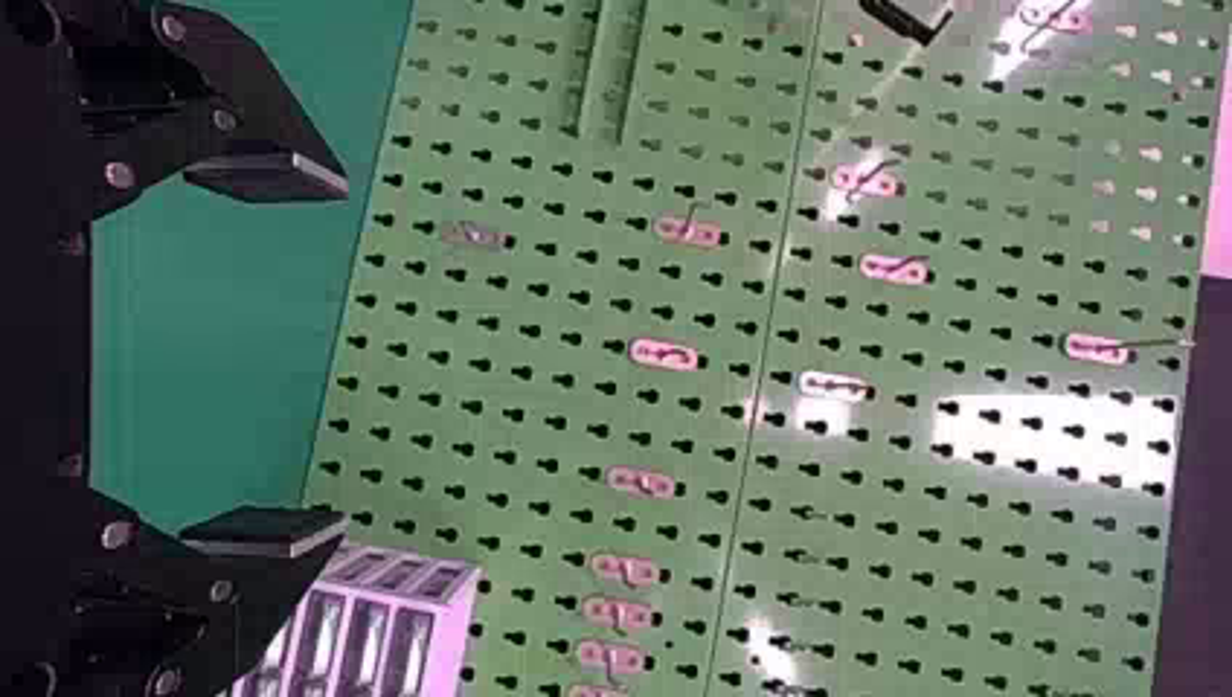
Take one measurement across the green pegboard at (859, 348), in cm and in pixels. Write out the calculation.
Physical size: about 99.7 cm
Opposite edges: (338, 348), (1181, 348)
Apparent size = 1181 - 338 = 843 px
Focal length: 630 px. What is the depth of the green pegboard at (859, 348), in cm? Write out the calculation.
Depth = focal length * physical size / apparent size = 630 * 99.7 / 843 = 74.5 cm
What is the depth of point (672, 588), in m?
0.72
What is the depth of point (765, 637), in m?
0.71
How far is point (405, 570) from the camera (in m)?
0.66
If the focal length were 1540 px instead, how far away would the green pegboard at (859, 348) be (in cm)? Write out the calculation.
Depth = focal length * physical size / apparent size = 1540 * 99.7 / 843 = 182.1 cm
